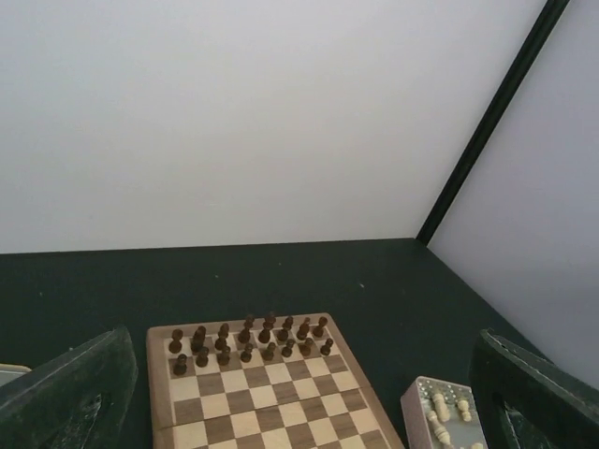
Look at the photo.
Looking at the image, is the board @ (x=296, y=401) situated on the gripper's left or right? Answer: Left
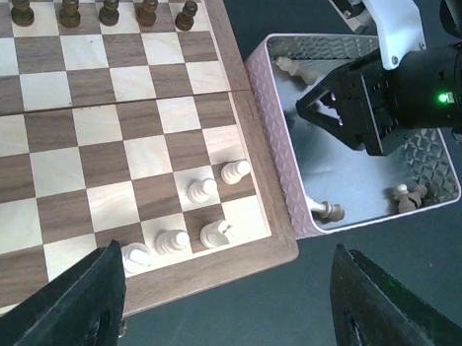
Looking at the image, is the pawn @ (x=184, y=20) situated on the gripper's left or right? Answer: Left
